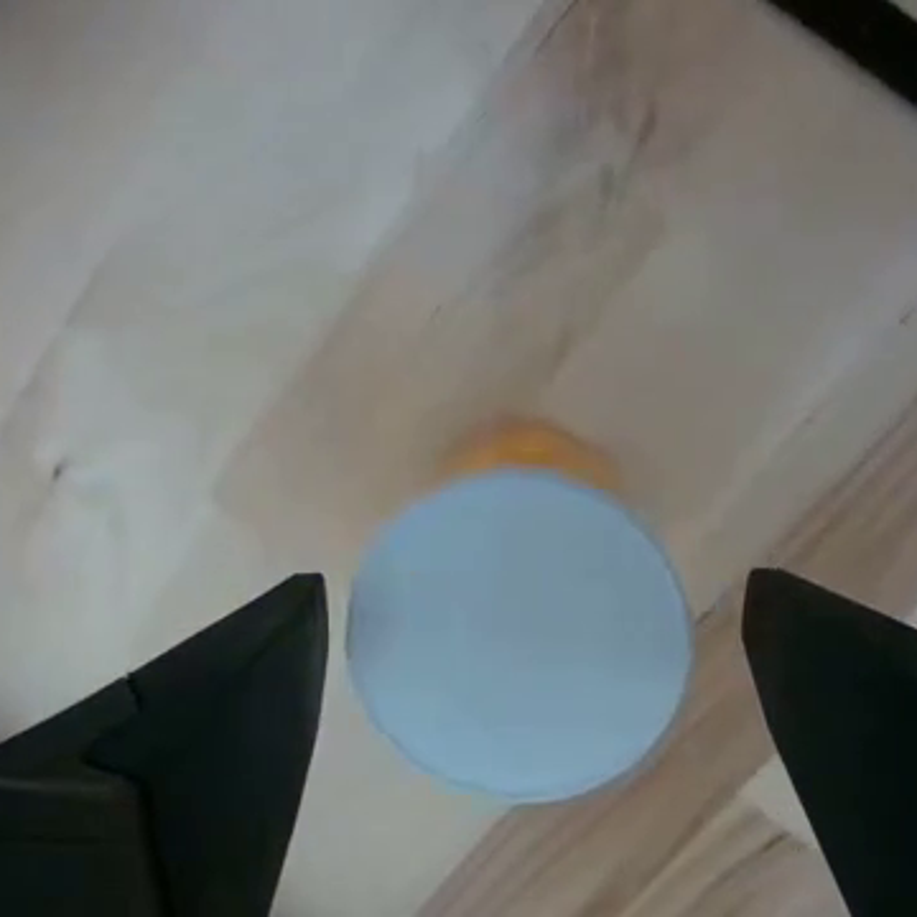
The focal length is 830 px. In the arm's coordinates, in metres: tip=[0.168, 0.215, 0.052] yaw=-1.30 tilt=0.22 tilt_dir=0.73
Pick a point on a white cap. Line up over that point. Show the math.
White cap: pixel (518, 635)
Where the gripper would land: (535, 610)
Offset right in the picture ≈ -0.002 m
Offset up in the picture ≈ -0.004 m
Picture right, in the arm's axes = (cos(yaw), sin(yaw)) = (cos(-1.30), sin(-1.30)) = (0.267, -0.964)
Picture up, in the arm's axes = (-sin(yaw), cos(yaw)) = (0.964, 0.267)
Move = offset right × picture right + offset up × picture up = -0.002 × (0.267, -0.964) + (-0.004) × (0.964, 0.267) = (-0.004, 0.001) m
New position = tip + move = (0.168, 0.215) + (-0.004, 0.001) = (0.164, 0.216) m
Length of the move = √((-0.004)² + 0.001²) = 0.004 m
Lined up already (within 0.02 m)? 0.004 < 0.02, so yes
